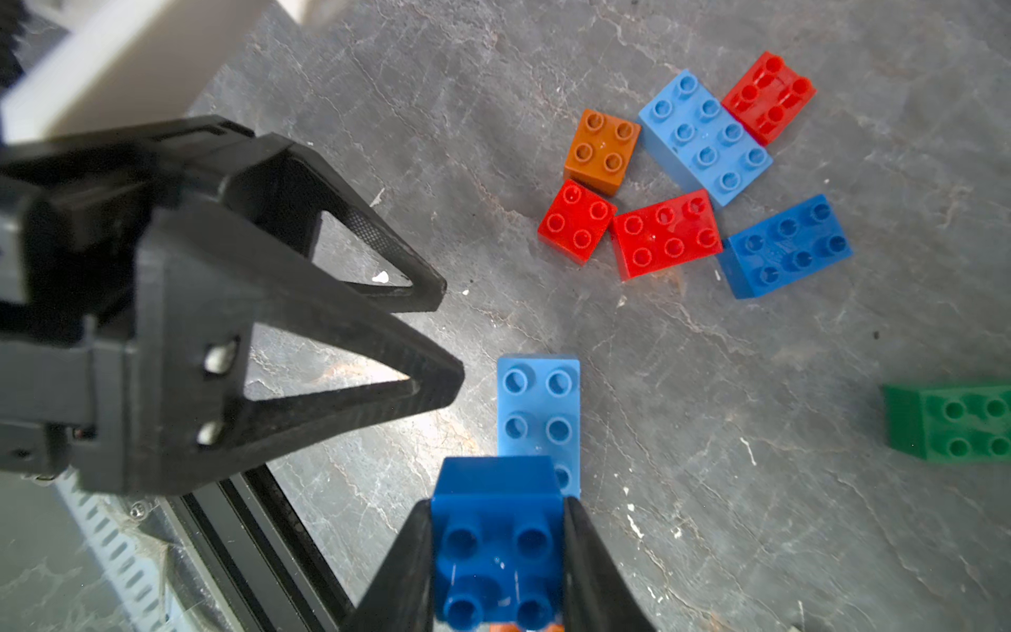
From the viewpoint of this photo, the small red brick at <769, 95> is 7 inches away.
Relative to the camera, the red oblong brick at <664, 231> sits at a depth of 7 inches.
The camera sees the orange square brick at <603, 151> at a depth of 7 inches.
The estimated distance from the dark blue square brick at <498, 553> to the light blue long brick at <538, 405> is 2 inches.
